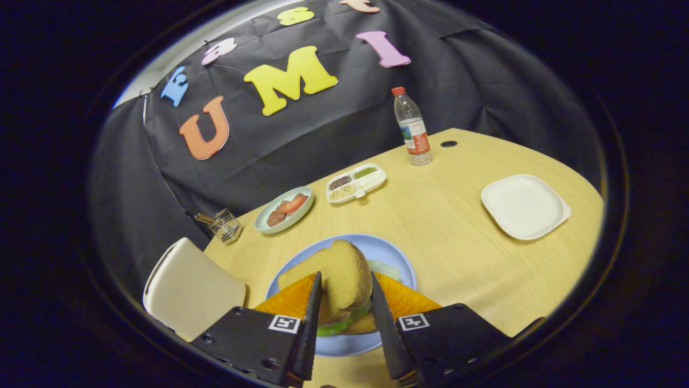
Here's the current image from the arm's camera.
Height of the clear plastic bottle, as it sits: 22 cm.
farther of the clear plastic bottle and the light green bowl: The light green bowl.
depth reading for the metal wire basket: 45 cm.
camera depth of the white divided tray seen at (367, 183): 43 cm.
